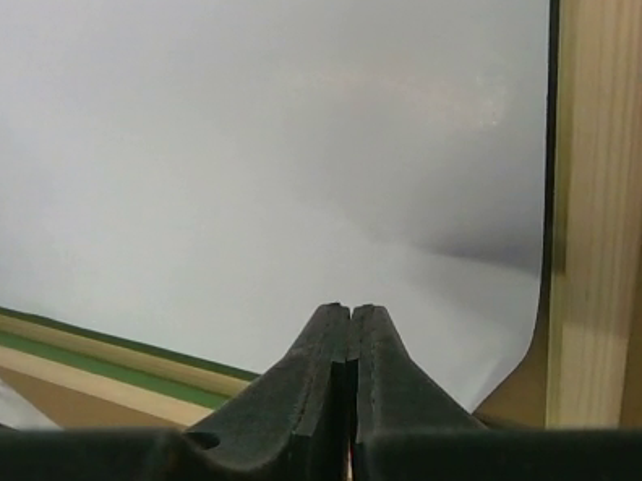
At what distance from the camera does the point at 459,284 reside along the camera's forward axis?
17.1cm

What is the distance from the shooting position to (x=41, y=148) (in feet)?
0.76

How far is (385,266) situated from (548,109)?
67 millimetres

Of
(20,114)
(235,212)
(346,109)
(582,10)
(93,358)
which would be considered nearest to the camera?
(582,10)

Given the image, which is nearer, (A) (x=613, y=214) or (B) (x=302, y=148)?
(A) (x=613, y=214)

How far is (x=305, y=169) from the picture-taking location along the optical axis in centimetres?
17.8

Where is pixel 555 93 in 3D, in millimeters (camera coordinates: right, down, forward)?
(50, -32, 132)

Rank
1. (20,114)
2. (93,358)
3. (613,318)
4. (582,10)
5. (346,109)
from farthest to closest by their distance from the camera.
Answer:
(93,358) → (20,114) → (346,109) → (613,318) → (582,10)

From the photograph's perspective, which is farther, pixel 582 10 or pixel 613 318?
pixel 613 318

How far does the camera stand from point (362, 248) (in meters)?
0.18

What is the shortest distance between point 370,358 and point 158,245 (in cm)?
14.0

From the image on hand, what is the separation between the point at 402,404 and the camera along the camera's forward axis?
8.5 cm

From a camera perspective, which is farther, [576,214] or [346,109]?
[346,109]

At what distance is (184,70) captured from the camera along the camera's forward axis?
18.3cm

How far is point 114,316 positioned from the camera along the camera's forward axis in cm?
26.4

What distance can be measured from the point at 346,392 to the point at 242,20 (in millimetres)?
109

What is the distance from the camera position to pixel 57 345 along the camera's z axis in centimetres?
28.7

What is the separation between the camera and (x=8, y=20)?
208 mm

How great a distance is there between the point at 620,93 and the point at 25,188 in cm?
21.6

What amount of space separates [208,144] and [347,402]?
0.393 feet

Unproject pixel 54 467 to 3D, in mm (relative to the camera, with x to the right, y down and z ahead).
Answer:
(-14, 12, 34)

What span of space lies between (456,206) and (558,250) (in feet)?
0.10

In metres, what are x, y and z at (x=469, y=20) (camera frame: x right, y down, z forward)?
(0.032, -0.048, 0.135)
